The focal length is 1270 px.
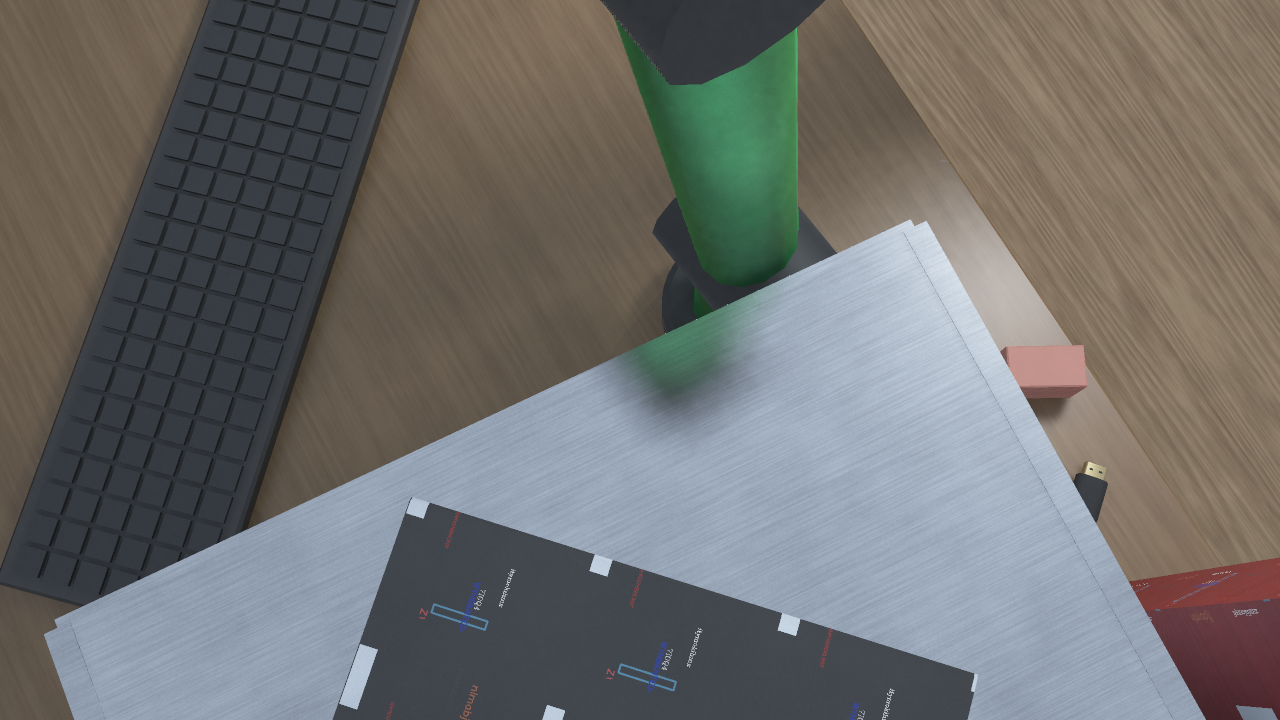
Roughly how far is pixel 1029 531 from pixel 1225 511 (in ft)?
3.719

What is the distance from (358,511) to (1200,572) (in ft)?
1.328

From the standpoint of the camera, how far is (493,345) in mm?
779

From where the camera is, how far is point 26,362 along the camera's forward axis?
782 mm

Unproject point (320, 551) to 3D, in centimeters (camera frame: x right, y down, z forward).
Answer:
(-12.2, 7.3, 48.5)

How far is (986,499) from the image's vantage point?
48.5cm

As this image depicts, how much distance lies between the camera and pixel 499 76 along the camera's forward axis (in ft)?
2.687

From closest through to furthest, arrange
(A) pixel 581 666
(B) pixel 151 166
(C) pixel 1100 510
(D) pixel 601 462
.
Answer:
(A) pixel 581 666, (D) pixel 601 462, (C) pixel 1100 510, (B) pixel 151 166

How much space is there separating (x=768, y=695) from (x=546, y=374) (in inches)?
13.85

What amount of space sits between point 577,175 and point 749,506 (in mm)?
370

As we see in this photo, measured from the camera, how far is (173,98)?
80.6 cm

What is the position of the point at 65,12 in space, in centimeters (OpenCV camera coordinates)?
(-37.9, -22.9, 83.5)

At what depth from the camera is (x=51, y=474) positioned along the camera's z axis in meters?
0.748

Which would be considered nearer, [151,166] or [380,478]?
[380,478]

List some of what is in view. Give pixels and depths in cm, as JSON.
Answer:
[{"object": "keyboard", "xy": [209, 295], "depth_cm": 77.1}]

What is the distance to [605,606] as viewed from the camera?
46.5 cm

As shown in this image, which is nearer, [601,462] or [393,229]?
[601,462]

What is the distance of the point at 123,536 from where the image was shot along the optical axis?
2.435 feet
